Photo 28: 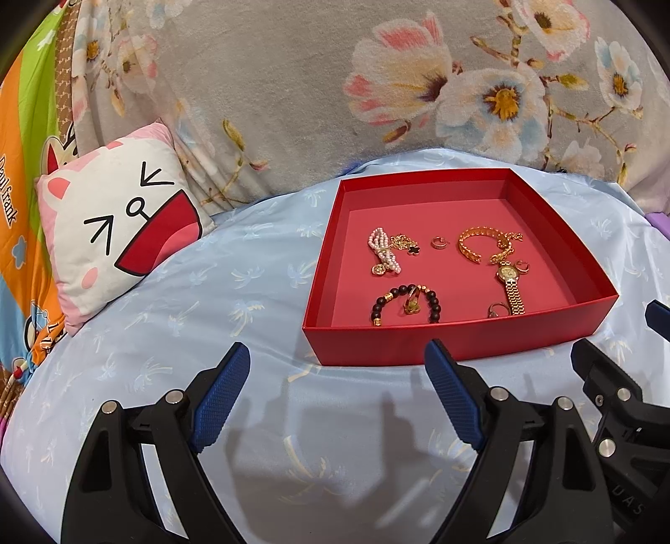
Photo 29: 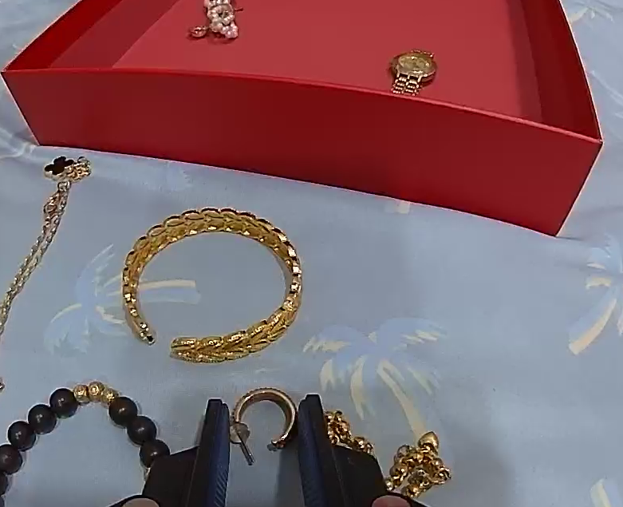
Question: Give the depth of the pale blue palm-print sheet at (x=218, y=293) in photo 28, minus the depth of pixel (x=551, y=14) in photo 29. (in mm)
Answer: 79

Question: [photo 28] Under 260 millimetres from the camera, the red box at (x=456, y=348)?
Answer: yes

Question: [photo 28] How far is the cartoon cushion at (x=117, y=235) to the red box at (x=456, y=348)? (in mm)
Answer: 480

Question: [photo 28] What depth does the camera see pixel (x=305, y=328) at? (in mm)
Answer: 153

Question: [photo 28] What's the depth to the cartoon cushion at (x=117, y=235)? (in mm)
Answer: 310

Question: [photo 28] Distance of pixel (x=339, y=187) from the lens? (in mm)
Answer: 310

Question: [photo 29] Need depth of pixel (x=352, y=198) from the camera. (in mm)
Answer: 183

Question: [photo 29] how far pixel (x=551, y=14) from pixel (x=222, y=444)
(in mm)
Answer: 243

